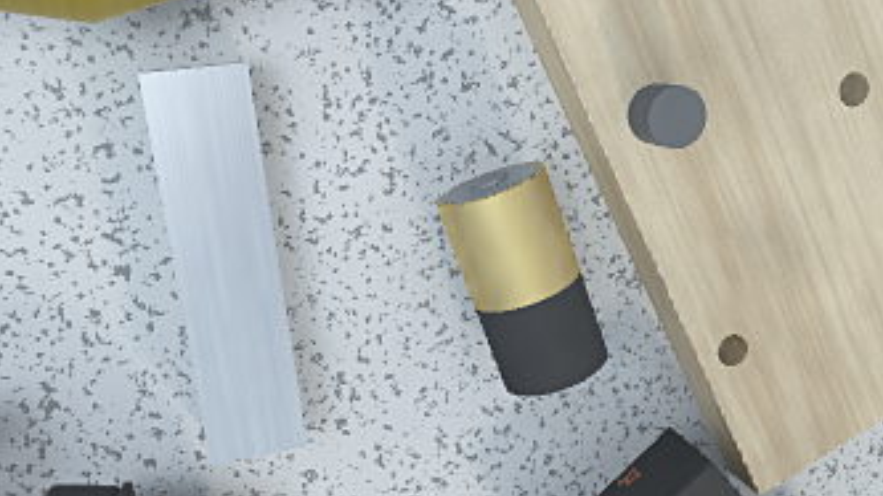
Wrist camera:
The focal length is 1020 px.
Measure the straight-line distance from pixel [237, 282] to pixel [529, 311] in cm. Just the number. 8
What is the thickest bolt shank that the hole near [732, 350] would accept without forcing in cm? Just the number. 1
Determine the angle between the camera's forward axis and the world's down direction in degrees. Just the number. 16
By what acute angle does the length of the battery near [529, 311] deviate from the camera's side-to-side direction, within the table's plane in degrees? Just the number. 69
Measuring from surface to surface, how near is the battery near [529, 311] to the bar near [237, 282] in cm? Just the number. 5
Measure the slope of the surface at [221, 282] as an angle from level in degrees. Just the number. 0
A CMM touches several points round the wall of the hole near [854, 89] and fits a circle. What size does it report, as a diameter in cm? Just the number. 1
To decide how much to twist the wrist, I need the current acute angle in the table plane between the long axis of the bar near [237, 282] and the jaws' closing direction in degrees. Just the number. 85
